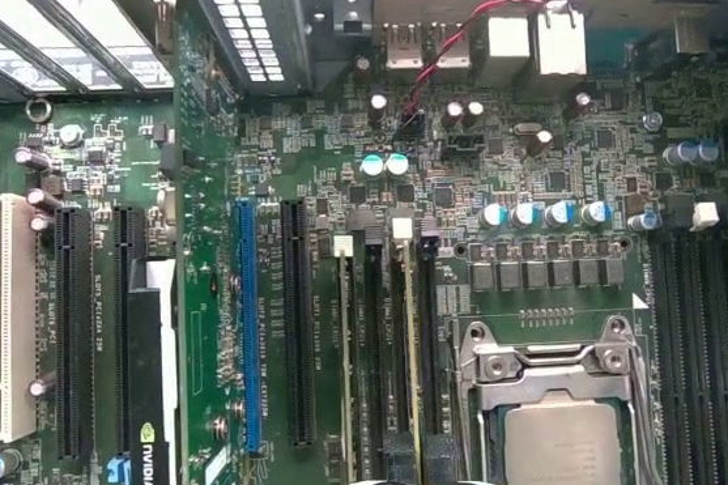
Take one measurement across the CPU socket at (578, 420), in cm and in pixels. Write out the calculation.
Physical span ≈ 7.6 cm
Edges: (462, 425), (653, 418)
Span in pixels = √((653 - 462)² + (425 - 418)²) = 191 px
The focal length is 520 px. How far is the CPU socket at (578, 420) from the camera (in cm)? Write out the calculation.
Distance = focal length × physical span / span in pixels = 520 × 7.6 / 191 = 20.7 cm
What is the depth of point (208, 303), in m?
0.144
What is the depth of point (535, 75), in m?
0.184
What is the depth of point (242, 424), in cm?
17.8
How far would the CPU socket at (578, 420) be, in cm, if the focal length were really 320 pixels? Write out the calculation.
Distance = focal length × physical span / span in pixels = 320 × 7.6 / 191 = 12.7 cm
